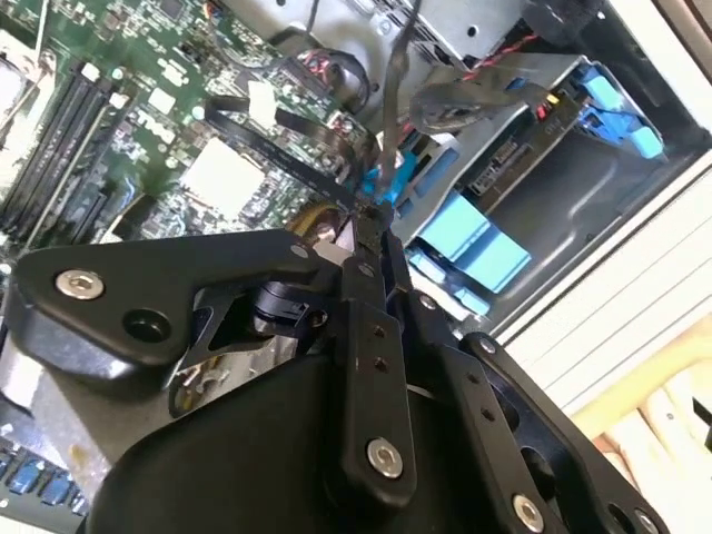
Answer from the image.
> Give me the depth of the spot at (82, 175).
11.9 inches or so.
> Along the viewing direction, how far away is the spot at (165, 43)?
It's roughly 11.0 inches from the lens.
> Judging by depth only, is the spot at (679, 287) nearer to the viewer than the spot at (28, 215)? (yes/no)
No
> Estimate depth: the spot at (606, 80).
The depth is 6.8 inches.
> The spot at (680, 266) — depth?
Somewhere near 16.3 inches.
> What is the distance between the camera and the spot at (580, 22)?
Close to 7.1 inches.
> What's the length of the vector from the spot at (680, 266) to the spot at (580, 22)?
approx 13.2 inches
